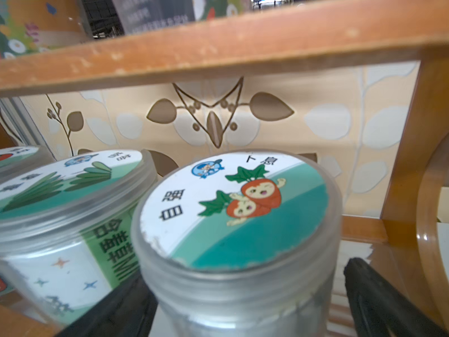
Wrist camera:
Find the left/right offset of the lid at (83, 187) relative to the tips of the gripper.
Just about 84 millimeters to the left.
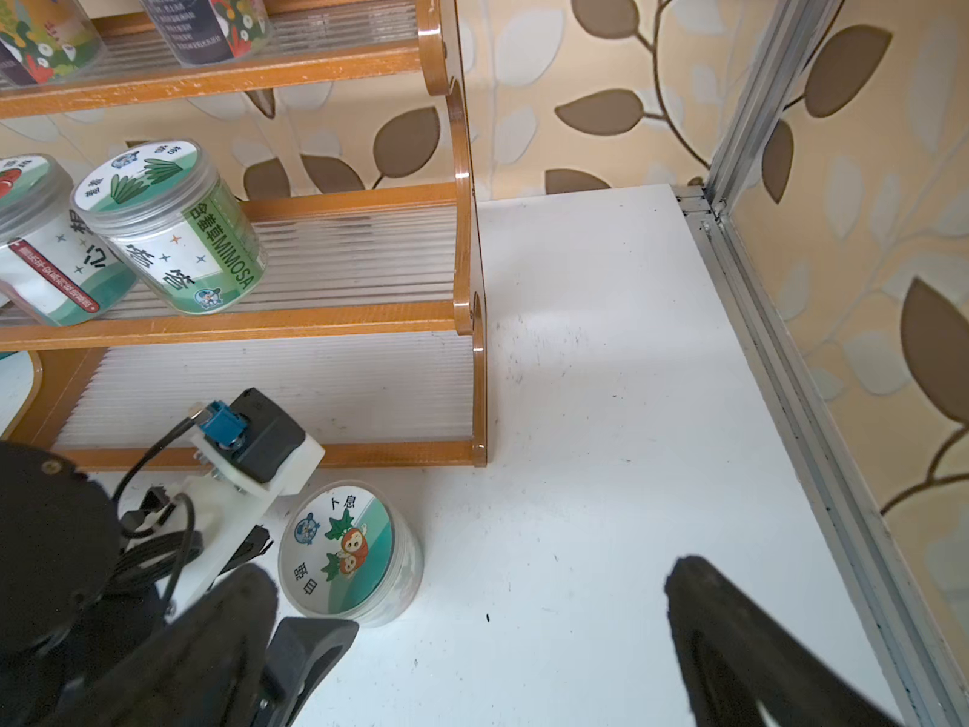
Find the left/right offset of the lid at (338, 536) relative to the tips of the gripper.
Just about 87 millimeters to the left.
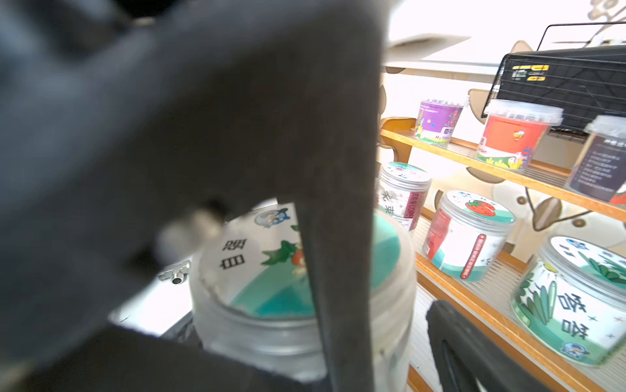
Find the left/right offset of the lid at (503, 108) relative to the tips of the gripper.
Just about 204 millimeters to the right.
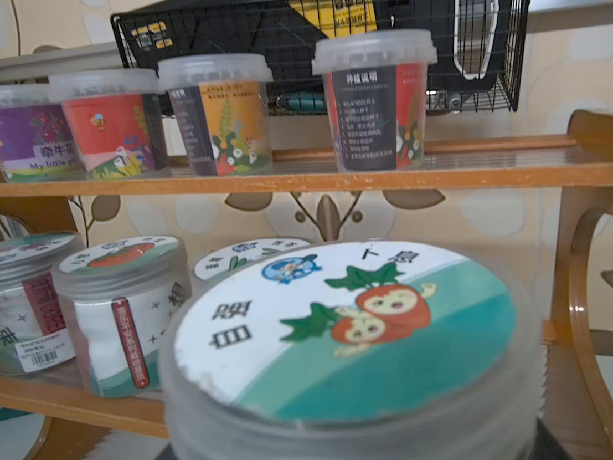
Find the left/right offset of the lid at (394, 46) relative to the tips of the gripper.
Just about 19 millimeters to the right.
